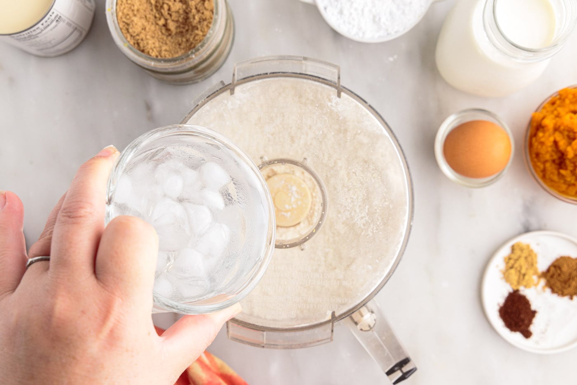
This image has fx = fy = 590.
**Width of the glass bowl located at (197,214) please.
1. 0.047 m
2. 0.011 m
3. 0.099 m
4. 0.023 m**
3

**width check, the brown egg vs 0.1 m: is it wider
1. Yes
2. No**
2

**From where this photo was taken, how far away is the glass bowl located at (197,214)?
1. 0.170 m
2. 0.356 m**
2

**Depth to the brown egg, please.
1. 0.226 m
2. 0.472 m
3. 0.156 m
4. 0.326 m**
2

